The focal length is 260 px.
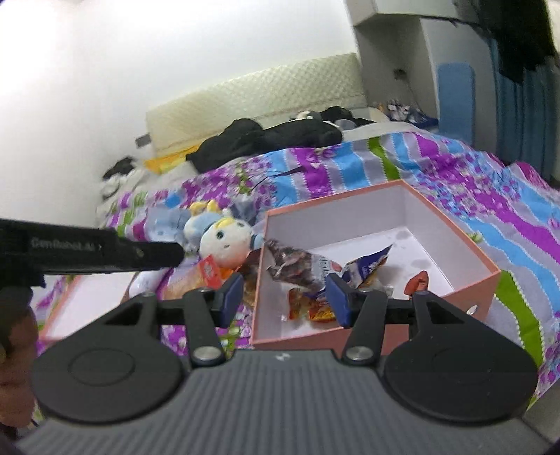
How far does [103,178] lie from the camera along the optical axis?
5.953ft

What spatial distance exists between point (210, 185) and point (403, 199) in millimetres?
607

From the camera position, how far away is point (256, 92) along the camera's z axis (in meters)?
1.89

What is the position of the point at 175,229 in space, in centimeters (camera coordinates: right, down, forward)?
(-32.3, 3.6, 72.2)

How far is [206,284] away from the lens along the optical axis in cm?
51.8

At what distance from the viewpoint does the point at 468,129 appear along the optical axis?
4.348 ft

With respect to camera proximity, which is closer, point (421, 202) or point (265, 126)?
point (421, 202)

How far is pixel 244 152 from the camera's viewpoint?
1026mm

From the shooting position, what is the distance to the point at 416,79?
169.7cm

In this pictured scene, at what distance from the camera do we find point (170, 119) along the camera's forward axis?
1.91m

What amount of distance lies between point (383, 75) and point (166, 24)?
192.3 centimetres

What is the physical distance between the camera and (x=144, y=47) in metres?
1.67

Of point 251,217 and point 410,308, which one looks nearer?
point 410,308

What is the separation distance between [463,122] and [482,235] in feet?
4.52

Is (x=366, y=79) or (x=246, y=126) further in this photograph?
(x=366, y=79)

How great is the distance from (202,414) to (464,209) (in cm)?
68.4

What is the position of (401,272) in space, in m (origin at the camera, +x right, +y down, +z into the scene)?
(0.219, 0.104, 0.445)

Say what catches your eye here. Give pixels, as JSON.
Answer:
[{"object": "pink box", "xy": [487, 271]}]
